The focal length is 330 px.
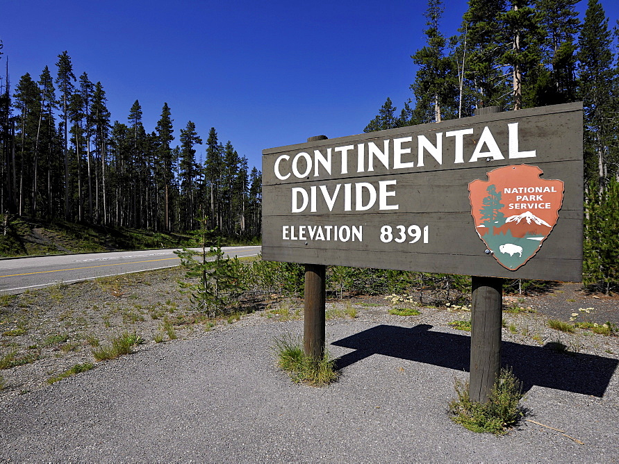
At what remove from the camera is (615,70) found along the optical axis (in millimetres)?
31298

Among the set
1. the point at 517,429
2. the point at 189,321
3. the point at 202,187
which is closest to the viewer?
the point at 517,429

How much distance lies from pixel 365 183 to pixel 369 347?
3.07 meters

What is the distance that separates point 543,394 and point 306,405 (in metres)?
2.96

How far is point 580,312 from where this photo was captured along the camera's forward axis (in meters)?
9.09

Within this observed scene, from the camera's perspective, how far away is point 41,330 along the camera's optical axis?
274 inches

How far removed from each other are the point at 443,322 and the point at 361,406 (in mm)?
4364

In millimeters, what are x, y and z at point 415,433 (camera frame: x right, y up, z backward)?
(1059, -2010, -3371)

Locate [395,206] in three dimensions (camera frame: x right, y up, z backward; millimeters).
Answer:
(1062, 314, -4166)

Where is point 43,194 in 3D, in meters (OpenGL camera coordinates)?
(-42.54, 5.94, -52.51)

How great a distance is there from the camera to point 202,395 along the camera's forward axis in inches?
162

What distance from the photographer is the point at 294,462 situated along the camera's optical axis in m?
2.93

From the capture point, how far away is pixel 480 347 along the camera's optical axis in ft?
12.0

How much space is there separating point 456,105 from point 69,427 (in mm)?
29583

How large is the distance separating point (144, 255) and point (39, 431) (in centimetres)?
1867

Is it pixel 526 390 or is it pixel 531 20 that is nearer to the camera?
pixel 526 390

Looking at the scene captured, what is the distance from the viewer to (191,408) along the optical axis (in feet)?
12.5

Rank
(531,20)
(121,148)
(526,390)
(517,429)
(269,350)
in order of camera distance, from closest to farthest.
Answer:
1. (517,429)
2. (526,390)
3. (269,350)
4. (531,20)
5. (121,148)

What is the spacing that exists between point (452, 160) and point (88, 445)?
184 inches

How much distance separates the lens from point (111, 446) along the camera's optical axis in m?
3.10

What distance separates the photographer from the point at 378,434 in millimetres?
3349

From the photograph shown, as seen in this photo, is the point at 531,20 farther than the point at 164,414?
Yes

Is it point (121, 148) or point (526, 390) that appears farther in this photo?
point (121, 148)
